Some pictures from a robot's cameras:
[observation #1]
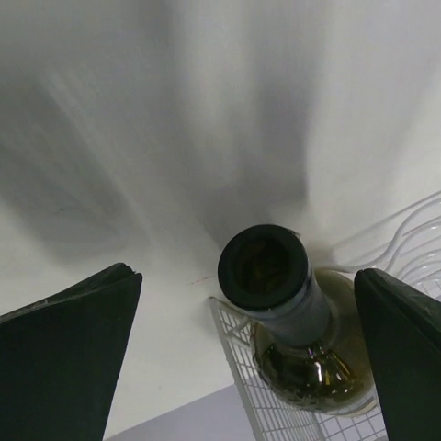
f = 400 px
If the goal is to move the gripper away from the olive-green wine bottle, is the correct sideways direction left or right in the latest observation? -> left
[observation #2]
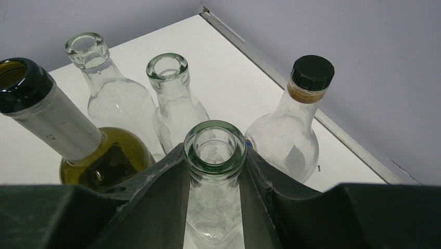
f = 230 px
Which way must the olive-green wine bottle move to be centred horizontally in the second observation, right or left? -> right
